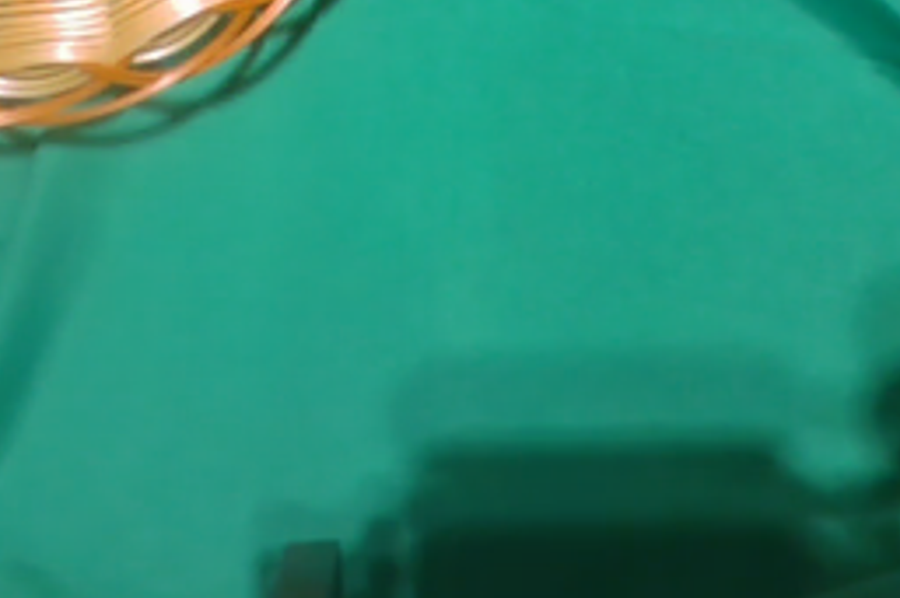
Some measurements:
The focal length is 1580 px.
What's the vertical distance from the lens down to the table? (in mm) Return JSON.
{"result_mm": 421}
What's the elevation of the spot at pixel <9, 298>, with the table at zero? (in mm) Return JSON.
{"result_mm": 0}
